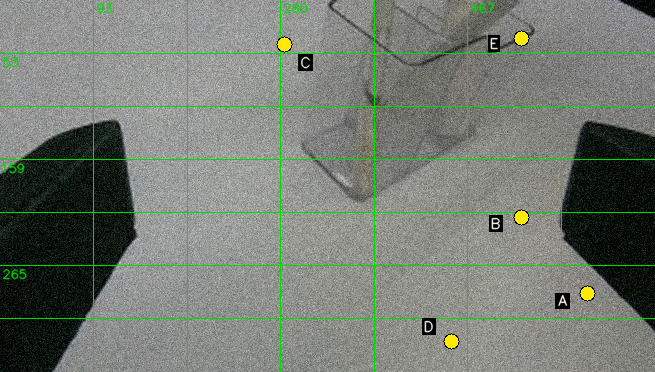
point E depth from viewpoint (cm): 28.4
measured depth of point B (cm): 30.9
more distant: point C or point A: point C
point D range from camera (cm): 24.4
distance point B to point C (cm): 22.2
